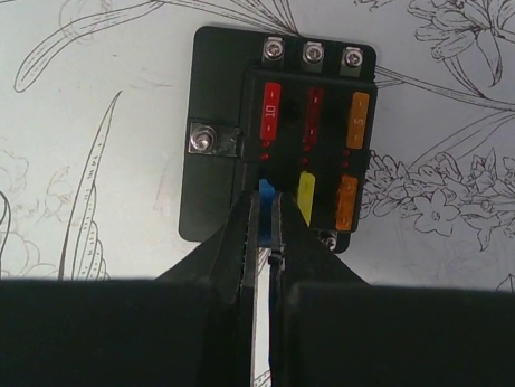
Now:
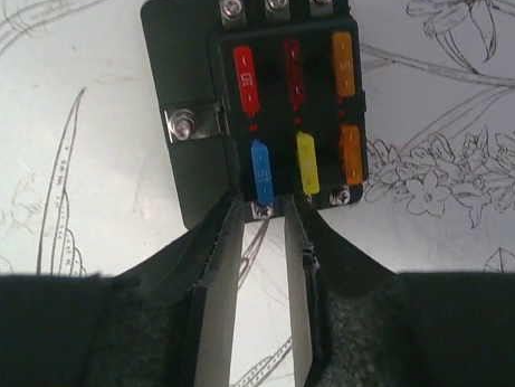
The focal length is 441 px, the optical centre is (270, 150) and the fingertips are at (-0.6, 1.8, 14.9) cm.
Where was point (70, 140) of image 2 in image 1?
[104, 137]
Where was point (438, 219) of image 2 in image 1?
[446, 239]
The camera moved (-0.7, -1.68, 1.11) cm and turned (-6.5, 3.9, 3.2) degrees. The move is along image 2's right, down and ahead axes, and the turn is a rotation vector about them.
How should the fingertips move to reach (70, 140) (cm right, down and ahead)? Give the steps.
Match in image 1: (104, 137)
Lens distortion: small
With the camera's turn undone = (104, 137) rotated by (6.5, -3.9, -3.2) degrees = (65, 96)
Disparity in y = 96 - 140 = -44 px
Pixels from centre = 96 - 150 = -54 px
Depth = (focal length * move down - pixels from centre * move ahead) / disparity = (441 * (-1.68) - (-54) * 1.11) / (-44) = (-740.88 - (-59.94)) / (-44) = -680.94 / (-44) = 15.5 cm
Right of the camera = (x - centre x) * depth / focal length = (70 - 270) * 15.5 / 441 = -7.0 cm
Down from the camera = (y - centre y) * depth / focal length = (140 - 150) * 15.5 / 441 = -0.4 cm
From the fingertips = (right, down, depth) - fingertips = (-7.0, -0.4, 15.5) - (-0.6, 1.8, 14.9) = (-6.4, -2.2, 0.6) cm
Between the fingers? no
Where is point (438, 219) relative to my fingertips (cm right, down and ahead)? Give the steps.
Match in image 1: (446, 239)
Lens distortion: small
With the camera's turn undone = (446, 239) rotated by (6.5, -3.9, -3.2) degrees = (413, 178)
Disparity in y = 178 - 219 = -41 px
Pixels from centre = 178 - 150 = 28 px
Depth = (focal length * move down - pixels from centre * move ahead) / disparity = (441 * (-1.68) - 28 * 1.11) / (-41) = (-740.88 - 31.08) / (-41) = -771.96 / (-41) = 18.8 cm
Right of the camera = (x - centre x) * depth / focal length = (438 - 270) * 18.8 / 441 = 7.2 cm
Down from the camera = (y - centre y) * depth / focal length = (219 - 150) * 18.8 / 441 = 2.9 cm
From the fingertips = (right, down, depth) - fingertips = (7.2, 2.9, 18.8) - (-0.6, 1.8, 14.9) = (7.8, 1.1, 3.9) cm
Between the fingers? no
